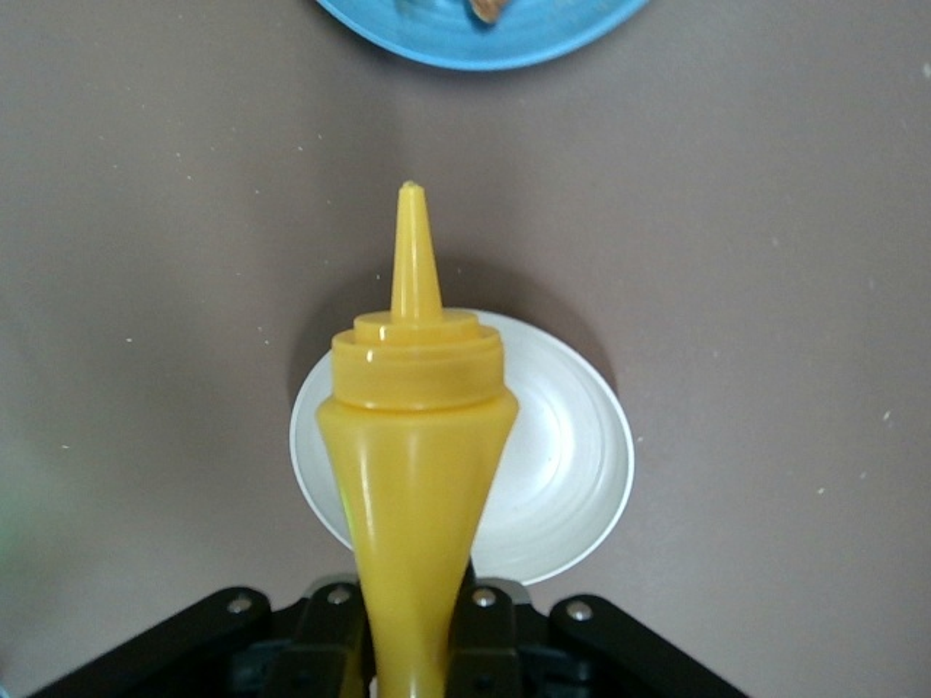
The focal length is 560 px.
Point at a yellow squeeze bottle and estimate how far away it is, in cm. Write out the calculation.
Position in the image: (415, 420)
Edges: (317, 419), (497, 466)
Span in pixels = sqrt((497 - 317)**2 + (466 - 419)**2) = 186 px
Physical span ~ 3.7 cm
Distance from the camera = focal length * physical span / span in pixels = 560 * 3.7 / 186 = 11.1 cm
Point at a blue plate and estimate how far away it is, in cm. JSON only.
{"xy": [438, 32], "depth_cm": 23.4}
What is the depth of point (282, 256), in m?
0.304
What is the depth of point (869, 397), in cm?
31.1
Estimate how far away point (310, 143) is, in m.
0.276
